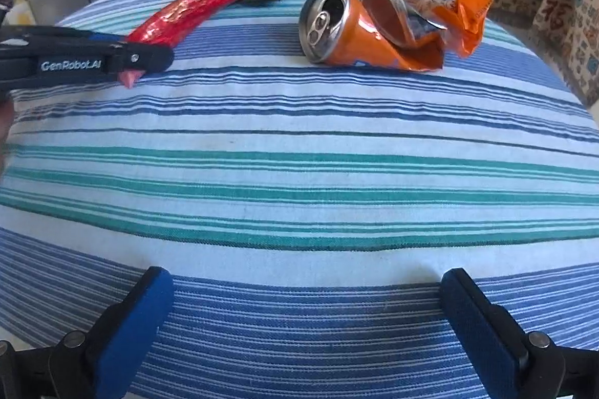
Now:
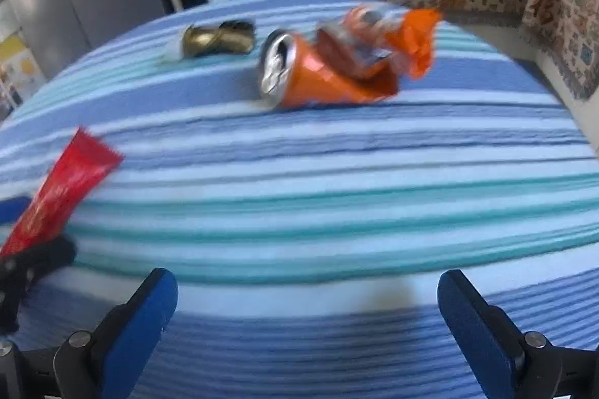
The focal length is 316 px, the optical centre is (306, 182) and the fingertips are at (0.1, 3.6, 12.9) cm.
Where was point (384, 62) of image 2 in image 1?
[434, 34]
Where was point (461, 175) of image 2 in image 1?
[502, 154]
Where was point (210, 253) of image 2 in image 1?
[249, 211]
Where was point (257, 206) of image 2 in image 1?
[302, 163]
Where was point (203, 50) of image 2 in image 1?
[230, 2]
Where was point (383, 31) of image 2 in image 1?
[432, 5]
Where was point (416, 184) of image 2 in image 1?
[463, 157]
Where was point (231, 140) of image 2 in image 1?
[269, 92]
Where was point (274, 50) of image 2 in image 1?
[321, 6]
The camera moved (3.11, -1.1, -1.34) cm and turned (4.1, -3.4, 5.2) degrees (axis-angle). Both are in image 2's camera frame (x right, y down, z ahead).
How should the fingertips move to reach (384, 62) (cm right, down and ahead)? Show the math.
In image 1: (434, 34)
Lens distortion: too large to triangulate
Depth by eye ≈ 18.0 cm
Right of the camera ≈ 4.8 cm
Down from the camera ≈ -7.4 cm
From the fingertips = (right, down, depth) - fingertips = (4.8, -7.4, 18.0) - (0.1, 3.6, 12.9) = (4.7, -11.0, 5.1) cm
Between the fingers? no
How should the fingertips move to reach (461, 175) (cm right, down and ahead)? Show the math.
In image 1: (502, 154)
Lens distortion: too large to triangulate
Depth by eye ≈ 15.2 cm
Right of the camera ≈ 8.1 cm
Down from the camera ≈ -0.4 cm
From the fingertips = (right, down, depth) - fingertips = (8.1, -0.4, 15.2) - (0.1, 3.6, 12.9) = (8.0, -4.0, 2.3) cm
Between the fingers? no
